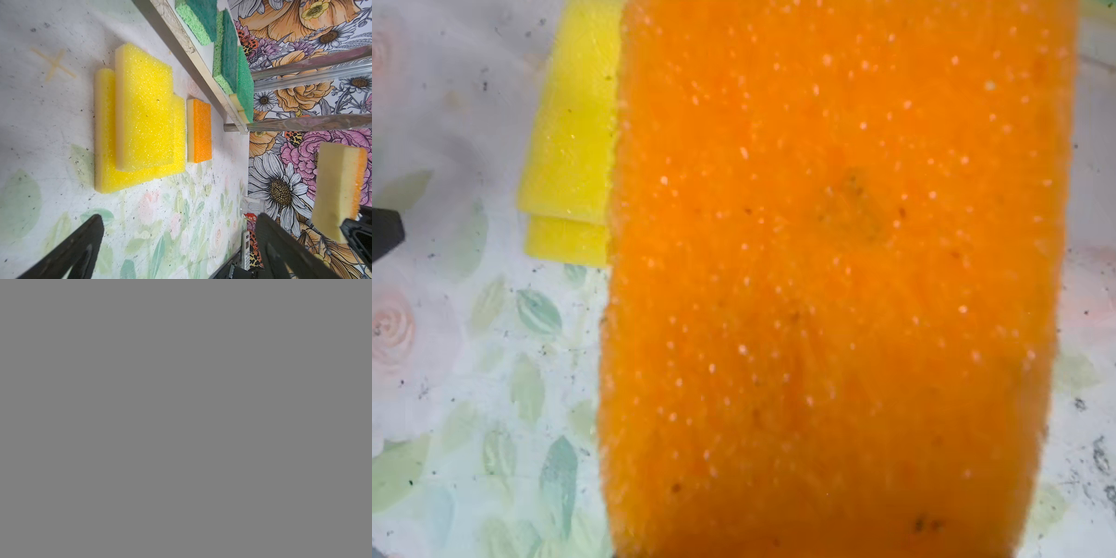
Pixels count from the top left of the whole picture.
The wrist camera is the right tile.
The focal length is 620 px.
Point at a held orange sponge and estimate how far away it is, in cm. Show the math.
Position in the image: (833, 248)
Edges: (602, 338), (1054, 363)
Size in pixels = √((1054 - 602)² + (363 - 338)²) = 453 px
Physical size ≈ 6.4 cm
Distance = focal length · physical size / size in pixels = 620 · 6.4 / 453 = 8.8 cm
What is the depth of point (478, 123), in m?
0.393
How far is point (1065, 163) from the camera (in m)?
0.087
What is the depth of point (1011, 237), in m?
0.087
